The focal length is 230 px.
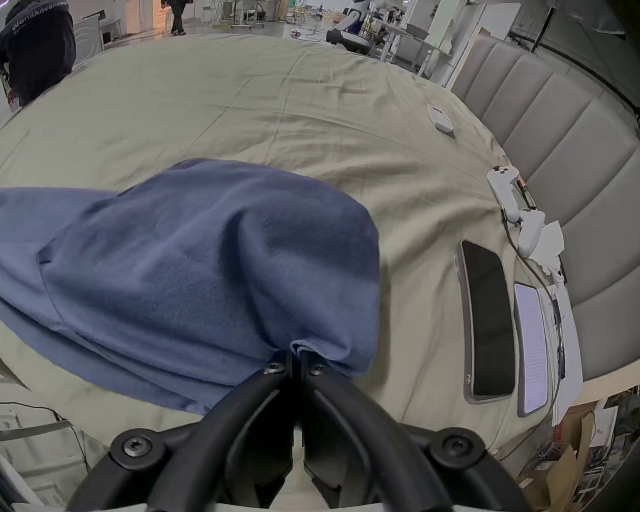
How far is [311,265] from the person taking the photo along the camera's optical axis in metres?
0.117

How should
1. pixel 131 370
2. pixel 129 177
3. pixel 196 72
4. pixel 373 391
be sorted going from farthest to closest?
1. pixel 196 72
2. pixel 129 177
3. pixel 373 391
4. pixel 131 370

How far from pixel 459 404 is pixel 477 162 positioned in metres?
0.425

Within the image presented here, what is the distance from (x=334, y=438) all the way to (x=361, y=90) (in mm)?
514

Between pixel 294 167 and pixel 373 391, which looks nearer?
pixel 373 391

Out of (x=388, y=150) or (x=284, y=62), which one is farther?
(x=284, y=62)

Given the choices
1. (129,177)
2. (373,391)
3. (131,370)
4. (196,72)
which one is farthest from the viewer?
(196,72)

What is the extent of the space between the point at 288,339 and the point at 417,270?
0.423 feet

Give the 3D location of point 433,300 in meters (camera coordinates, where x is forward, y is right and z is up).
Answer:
(0.177, 0.097, -0.037)

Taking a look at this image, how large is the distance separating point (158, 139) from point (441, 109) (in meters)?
0.649

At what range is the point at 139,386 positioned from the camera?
0.091 metres

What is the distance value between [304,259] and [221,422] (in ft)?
0.274

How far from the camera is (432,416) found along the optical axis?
13.0 centimetres

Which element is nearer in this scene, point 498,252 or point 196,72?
point 498,252

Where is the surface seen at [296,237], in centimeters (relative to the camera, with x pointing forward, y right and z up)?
(11.8, -1.2, 1.0)

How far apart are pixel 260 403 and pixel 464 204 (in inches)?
12.34

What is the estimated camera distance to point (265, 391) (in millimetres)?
72

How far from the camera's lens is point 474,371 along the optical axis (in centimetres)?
15.0

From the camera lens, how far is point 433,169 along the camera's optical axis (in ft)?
0.929

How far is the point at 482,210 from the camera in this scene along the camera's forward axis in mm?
271

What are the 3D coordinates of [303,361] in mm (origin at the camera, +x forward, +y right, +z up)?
(93, -7, -46)

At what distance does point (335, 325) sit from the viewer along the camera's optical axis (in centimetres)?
10.7

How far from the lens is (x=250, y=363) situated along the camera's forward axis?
107 mm
